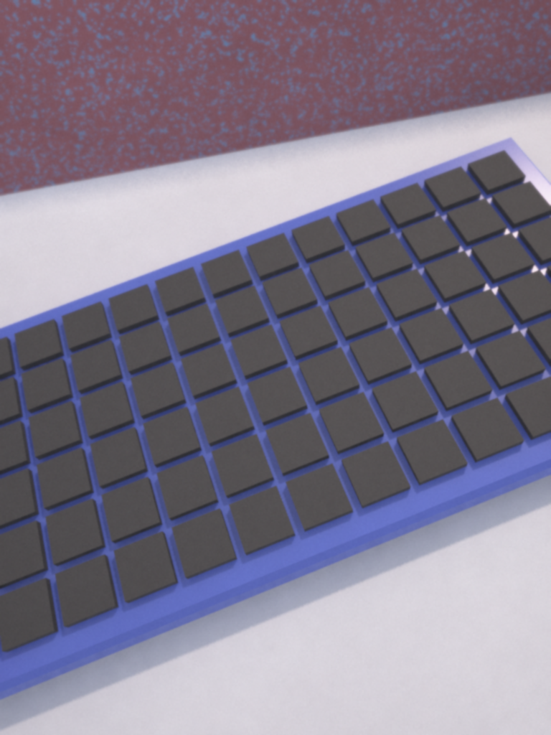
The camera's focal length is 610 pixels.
Is the point at (547, 326) out past 12 centimeters from the camera? Reply YES or NO. -> YES
How much distance separates the camera from the point at (415, 713), in cm? -> That's 17.3 centimeters.
Looking at this photo, is the point at (171, 701) or the point at (318, 247) farther from where the picture was taken? -> I think the point at (318, 247).
the depth at the point at (26, 313), in cm? -> 26.1 centimeters or so.
What's the camera's distance to the point at (503, 420), in cm? -> Close to 19.3 centimeters.
